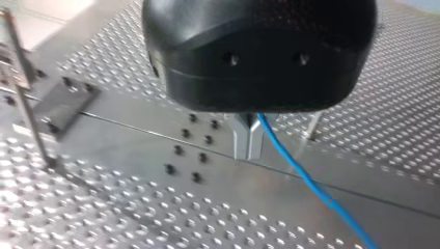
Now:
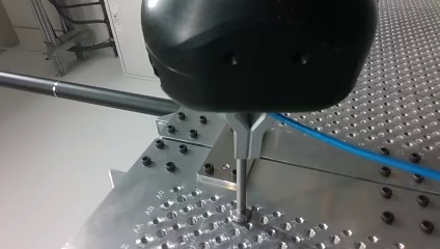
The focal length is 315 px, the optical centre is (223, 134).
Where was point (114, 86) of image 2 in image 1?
hidden
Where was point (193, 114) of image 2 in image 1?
[32, 67]
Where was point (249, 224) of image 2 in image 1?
[49, 170]
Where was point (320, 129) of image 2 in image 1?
[149, 92]
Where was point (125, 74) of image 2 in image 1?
[19, 9]
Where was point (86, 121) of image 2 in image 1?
out of view
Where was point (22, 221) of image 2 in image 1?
out of view
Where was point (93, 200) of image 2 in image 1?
out of view
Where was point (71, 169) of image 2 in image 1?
out of view
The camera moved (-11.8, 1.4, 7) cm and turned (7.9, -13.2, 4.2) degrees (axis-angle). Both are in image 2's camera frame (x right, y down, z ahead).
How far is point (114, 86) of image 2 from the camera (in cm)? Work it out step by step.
In image 1: hidden, so can't triangulate
Depth ~ 185.6 cm
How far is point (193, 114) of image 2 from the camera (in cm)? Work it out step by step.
In image 1: (32, 67)
Lens distortion: small
Without the rotation = (32, 67) rotated by (-7.9, 13.2, -4.2) degrees = (120, 126)
Disparity in x = 120 - 193 = -73 px
Pixels from centre = 120 - 223 = -103 px
Depth = (focal length * move right - pixels from centre * move ahead) / disparity = (315 * (-11.8) - (-103) * 7) / (-73) = (-3717 - (-721)) / (-73) = -2996 / (-73) = 41.0 cm
